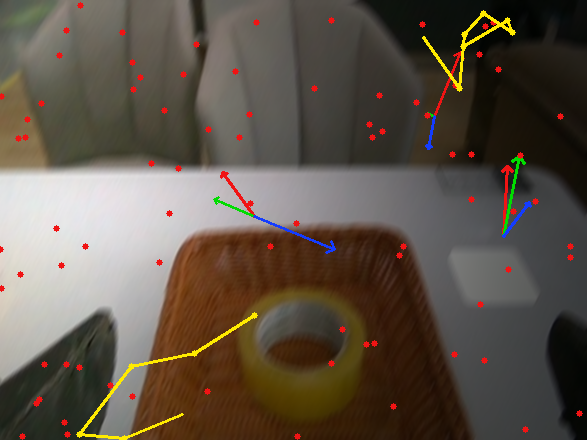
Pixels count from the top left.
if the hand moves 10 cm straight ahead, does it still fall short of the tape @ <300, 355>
yes
